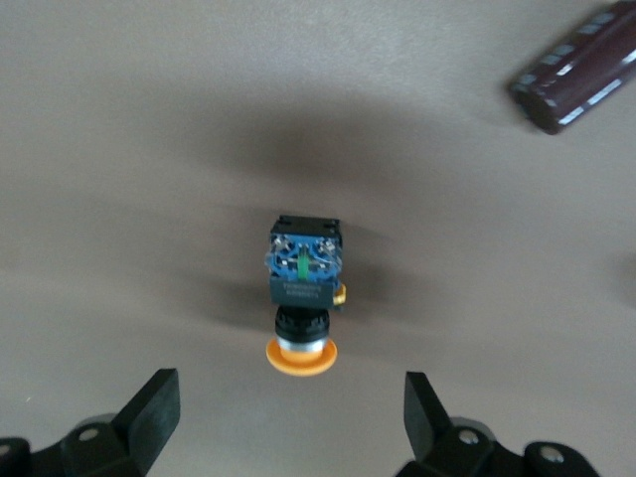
* **approach-axis distance from the jaw tips to the yellow button at (302,298) (cm):** 3.1
* **the yellow button at (302,298) offset left or right of the jaws (cm; positive means right):** +0.2
* **EE vertical move in image to aim at the yellow button at (302,298):** up
